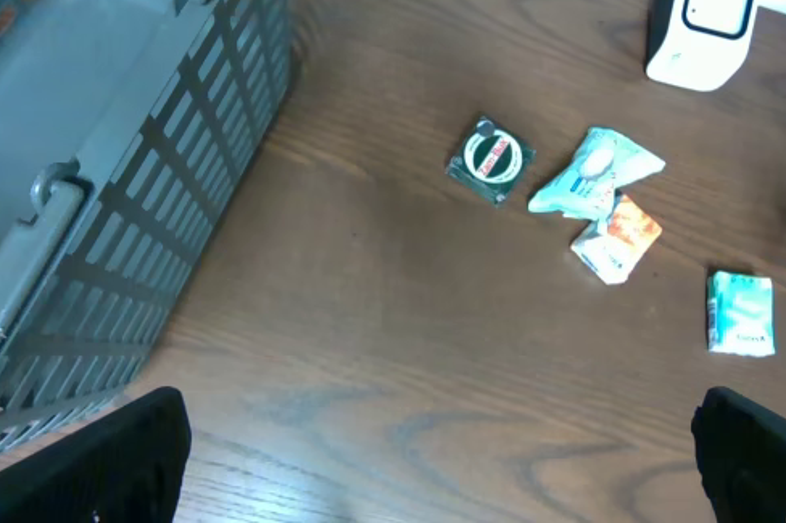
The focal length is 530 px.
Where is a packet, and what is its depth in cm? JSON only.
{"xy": [614, 163], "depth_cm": 49.4}
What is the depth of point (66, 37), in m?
0.468
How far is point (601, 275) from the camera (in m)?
0.491
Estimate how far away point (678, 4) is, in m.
0.513
